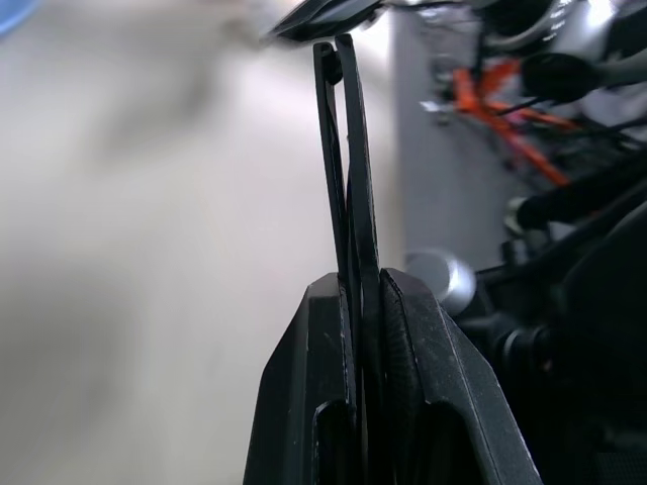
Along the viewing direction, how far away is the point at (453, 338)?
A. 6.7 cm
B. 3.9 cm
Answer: A
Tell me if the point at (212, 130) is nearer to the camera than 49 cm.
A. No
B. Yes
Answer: B
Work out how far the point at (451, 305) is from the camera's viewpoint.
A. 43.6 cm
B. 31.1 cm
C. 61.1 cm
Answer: A
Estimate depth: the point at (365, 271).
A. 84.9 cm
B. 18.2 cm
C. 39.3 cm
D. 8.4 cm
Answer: D
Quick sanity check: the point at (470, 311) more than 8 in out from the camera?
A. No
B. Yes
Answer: B
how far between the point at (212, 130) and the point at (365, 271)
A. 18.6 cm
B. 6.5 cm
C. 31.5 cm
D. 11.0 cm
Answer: A
